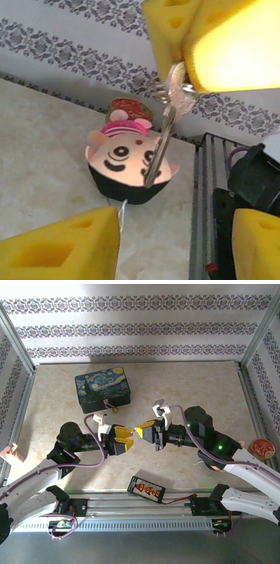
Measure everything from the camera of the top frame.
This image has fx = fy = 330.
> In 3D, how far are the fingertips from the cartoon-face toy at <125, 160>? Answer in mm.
roughly 364 millimetres
